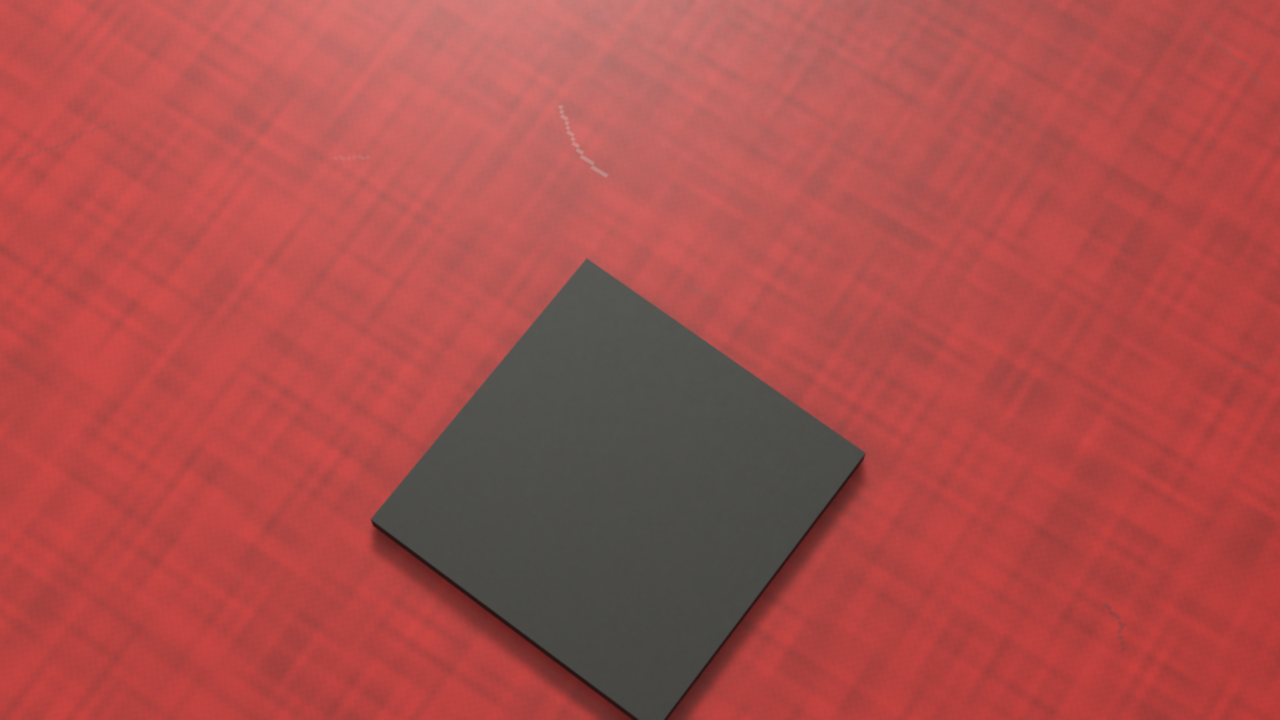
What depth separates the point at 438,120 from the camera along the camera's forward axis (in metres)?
0.40

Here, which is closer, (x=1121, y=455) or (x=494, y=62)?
(x=1121, y=455)

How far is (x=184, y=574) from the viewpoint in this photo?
36.7 centimetres

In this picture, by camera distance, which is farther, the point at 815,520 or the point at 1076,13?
the point at 1076,13

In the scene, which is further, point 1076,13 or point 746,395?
point 1076,13

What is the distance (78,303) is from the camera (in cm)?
38.4

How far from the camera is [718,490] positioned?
36.8 centimetres

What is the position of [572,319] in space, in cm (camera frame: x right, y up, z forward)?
(-1.1, 0.7, 37.9)

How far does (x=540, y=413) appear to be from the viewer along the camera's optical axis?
373 mm

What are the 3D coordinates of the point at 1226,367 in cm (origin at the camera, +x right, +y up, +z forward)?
(9.7, -0.1, 38.0)

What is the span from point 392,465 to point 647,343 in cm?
4.6

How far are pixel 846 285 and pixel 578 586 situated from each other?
0.07 metres

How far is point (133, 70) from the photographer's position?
1.310ft

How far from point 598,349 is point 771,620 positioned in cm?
5.3

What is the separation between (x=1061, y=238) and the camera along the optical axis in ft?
1.27

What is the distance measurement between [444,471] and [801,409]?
0.06 m

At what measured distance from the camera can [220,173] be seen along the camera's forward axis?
1.287ft
